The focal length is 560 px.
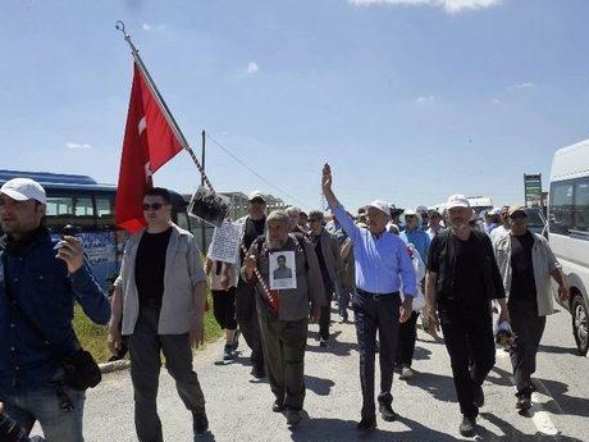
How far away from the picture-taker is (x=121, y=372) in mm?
7079

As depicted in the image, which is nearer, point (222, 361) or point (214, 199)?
point (214, 199)

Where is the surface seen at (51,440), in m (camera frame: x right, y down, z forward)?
(-1.28, 1.16, 3.11)

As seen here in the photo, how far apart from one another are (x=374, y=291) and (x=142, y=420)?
2117mm

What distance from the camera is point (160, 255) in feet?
14.4

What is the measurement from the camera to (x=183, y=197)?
1913cm

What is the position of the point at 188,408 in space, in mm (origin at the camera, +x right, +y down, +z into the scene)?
(-878, 1567, 4828)

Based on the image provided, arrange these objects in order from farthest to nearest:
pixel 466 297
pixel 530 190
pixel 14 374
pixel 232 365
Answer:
pixel 530 190 > pixel 232 365 > pixel 466 297 > pixel 14 374

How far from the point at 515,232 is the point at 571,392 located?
5.70 ft

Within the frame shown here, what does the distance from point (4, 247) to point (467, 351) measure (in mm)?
3563

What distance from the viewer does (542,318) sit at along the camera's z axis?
5419mm

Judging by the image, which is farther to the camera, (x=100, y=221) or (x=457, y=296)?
(x=100, y=221)

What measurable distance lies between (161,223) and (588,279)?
5105 millimetres

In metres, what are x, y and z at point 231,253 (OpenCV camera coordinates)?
(-0.71, 0.36, 6.41)

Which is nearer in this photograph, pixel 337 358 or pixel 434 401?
pixel 434 401

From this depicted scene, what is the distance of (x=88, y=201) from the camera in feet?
49.8

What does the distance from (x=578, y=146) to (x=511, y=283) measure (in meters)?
3.32

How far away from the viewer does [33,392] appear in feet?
10.1

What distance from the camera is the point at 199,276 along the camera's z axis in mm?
4405

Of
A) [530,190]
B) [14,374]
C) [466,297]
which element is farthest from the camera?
[530,190]

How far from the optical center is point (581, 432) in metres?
4.51

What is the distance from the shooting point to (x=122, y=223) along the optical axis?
195 inches

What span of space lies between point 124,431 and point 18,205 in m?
2.80
